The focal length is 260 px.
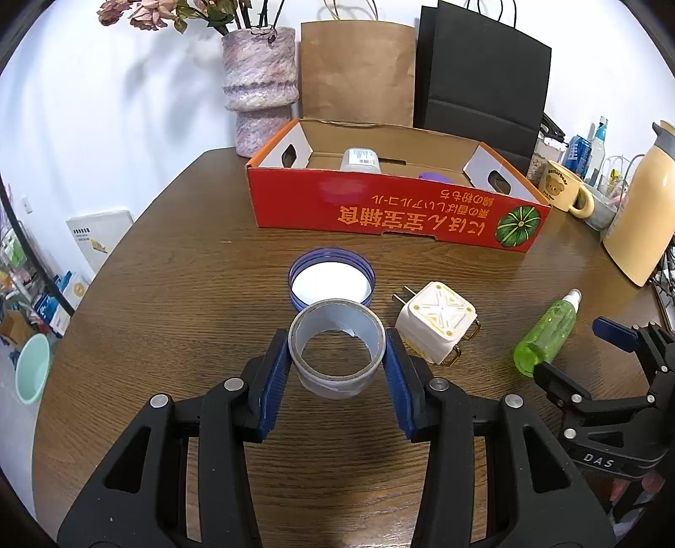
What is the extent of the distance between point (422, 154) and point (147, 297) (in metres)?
0.441

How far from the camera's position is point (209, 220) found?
27.6 cm

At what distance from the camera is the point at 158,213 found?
0.290 m

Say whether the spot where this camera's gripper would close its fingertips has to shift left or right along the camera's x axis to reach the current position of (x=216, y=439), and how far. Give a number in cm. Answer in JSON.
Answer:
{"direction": "left", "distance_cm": 3.0}

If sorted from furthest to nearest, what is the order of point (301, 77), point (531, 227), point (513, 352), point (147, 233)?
point (301, 77) → point (147, 233) → point (531, 227) → point (513, 352)

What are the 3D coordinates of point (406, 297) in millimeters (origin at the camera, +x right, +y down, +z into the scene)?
(57, 24, 205)

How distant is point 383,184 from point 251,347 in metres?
0.169

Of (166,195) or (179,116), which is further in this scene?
(179,116)

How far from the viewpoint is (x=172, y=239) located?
249 millimetres

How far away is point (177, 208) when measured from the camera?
0.297m

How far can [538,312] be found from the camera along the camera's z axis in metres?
0.191

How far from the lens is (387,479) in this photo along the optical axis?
0.107m

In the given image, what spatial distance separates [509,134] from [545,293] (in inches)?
12.97

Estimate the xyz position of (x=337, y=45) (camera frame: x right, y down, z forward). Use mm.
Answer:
(3, -377, 322)

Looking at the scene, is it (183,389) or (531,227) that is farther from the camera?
(531,227)

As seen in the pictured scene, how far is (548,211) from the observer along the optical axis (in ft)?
0.688

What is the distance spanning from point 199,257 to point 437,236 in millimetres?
240

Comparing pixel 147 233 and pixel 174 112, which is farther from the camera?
pixel 174 112

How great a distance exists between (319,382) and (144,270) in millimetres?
223

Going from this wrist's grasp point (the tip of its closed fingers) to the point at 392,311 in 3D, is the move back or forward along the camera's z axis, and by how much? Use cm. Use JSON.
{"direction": "forward", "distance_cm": 6.3}

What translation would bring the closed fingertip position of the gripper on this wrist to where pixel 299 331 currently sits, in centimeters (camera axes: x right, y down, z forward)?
(-1.6, -0.5, -1.5)

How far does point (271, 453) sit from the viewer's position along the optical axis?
0.116 m

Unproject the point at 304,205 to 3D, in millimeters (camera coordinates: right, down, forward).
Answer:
(-29, -58, 239)

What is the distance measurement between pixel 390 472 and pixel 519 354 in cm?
12.0

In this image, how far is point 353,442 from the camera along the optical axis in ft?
0.405

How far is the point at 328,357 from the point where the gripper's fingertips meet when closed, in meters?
0.042

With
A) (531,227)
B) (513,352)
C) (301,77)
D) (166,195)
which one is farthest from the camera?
(301,77)
